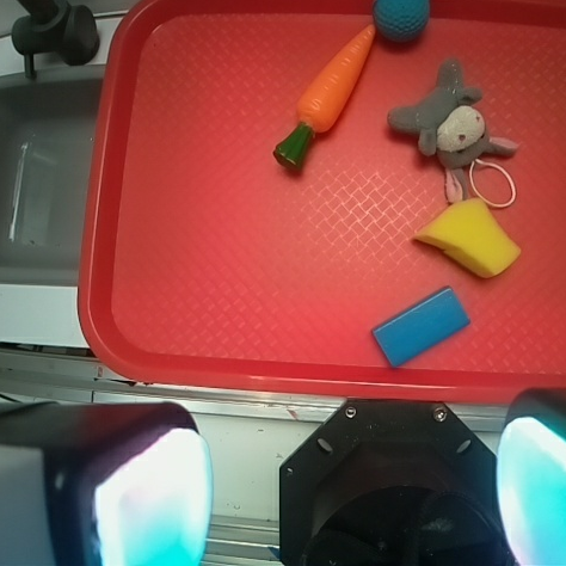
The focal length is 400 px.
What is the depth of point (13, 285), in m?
0.294
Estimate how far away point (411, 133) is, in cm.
26.9
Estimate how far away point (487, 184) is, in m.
0.282
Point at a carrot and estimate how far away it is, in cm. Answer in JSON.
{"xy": [330, 91], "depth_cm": 26.8}
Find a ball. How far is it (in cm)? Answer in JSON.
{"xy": [401, 13], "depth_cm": 26.4}
